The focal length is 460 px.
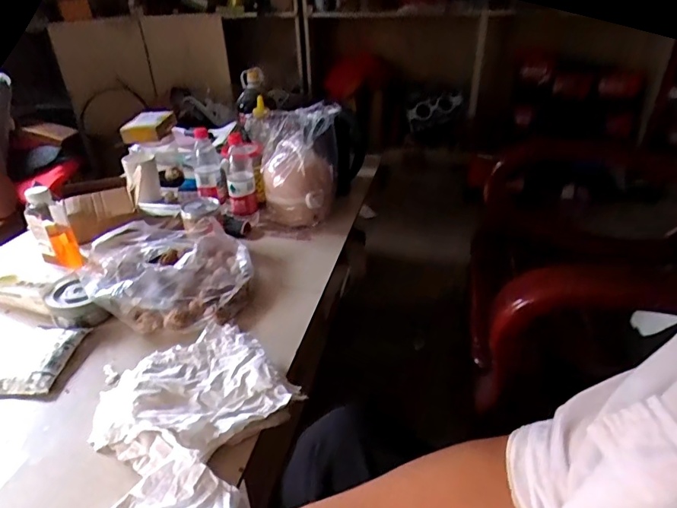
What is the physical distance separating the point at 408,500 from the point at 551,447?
118mm

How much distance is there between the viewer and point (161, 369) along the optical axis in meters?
0.652

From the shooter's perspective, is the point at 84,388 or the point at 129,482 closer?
the point at 129,482

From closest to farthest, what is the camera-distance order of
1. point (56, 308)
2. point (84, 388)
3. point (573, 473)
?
point (573, 473)
point (84, 388)
point (56, 308)

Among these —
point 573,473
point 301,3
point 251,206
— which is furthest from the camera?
point 301,3

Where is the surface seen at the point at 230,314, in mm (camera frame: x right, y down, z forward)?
(-190, 107, 806)

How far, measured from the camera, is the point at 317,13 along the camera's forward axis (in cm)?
210.4

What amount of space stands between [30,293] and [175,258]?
0.249 m

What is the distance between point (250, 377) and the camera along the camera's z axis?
0.646 meters

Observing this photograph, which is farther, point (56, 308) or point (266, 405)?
point (56, 308)

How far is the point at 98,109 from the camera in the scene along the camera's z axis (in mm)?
2073

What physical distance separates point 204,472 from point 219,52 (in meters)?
1.893

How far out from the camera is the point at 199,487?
21.12 inches

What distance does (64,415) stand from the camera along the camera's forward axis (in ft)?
2.061

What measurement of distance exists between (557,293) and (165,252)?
2.342 ft

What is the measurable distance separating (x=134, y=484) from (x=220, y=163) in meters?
0.706

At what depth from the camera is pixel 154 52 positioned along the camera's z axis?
6.564 feet

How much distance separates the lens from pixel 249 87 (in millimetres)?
1304

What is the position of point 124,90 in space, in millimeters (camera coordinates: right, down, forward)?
(-956, -732, 2038)

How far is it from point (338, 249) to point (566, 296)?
0.486 metres

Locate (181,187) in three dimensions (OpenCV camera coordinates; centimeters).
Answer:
(-41.2, -17.4, 119.6)

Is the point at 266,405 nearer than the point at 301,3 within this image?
Yes

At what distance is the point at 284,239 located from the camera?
100.8 centimetres
